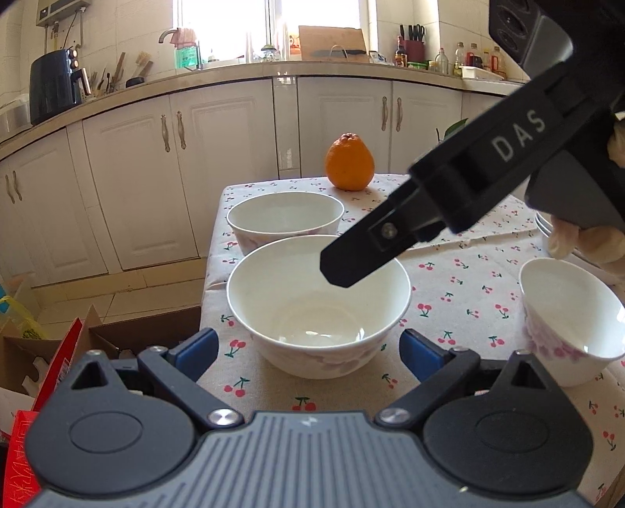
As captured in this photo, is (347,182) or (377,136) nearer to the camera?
(347,182)

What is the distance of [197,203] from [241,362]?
99.3 centimetres

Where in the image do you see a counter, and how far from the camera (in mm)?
[219, 72], 789 mm

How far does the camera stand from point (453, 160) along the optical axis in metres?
0.061

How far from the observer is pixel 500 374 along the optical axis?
6.9cm

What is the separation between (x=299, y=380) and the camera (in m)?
0.176

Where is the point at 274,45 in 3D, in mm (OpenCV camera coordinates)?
(-176, -1092, 1167)

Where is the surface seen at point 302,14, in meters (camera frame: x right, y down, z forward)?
(-0.033, -1.348, 1.164)

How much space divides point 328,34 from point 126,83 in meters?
1.051

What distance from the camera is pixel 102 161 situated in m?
0.859

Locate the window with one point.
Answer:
[270,23]

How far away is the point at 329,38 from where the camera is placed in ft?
3.846

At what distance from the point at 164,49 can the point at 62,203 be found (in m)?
0.888

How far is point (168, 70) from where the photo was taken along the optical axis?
1.106m

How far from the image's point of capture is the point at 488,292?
23.8 centimetres

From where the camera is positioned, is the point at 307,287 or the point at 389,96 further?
the point at 389,96

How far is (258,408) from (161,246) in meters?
1.123

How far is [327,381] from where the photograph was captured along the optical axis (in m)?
0.172

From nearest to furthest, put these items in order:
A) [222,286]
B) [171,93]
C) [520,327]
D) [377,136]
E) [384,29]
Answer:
[520,327], [222,286], [171,93], [377,136], [384,29]
